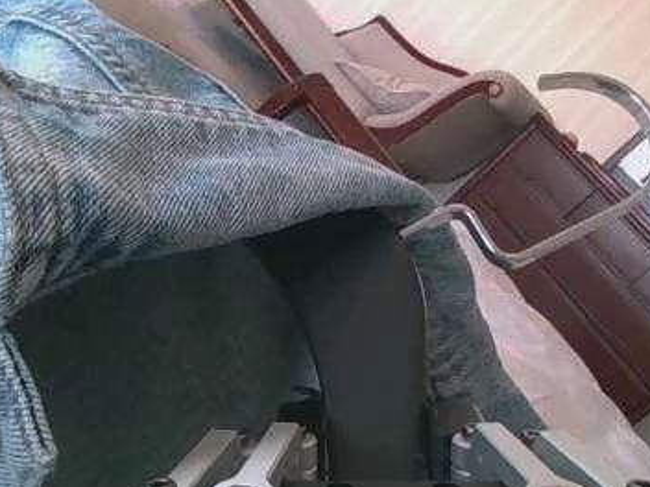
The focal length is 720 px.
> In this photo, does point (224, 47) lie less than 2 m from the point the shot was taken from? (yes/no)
no
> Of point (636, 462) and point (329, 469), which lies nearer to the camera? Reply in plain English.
It looks like point (329, 469) is nearer.
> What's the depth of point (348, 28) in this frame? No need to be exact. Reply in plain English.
I'd estimate 4.0 m.
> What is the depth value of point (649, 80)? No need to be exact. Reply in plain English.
Somewhere near 3.2 m.
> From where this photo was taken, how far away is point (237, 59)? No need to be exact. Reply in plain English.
I'd estimate 3.7 m.
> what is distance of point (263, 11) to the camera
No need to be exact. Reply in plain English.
The camera is 3.4 m from point (263, 11).
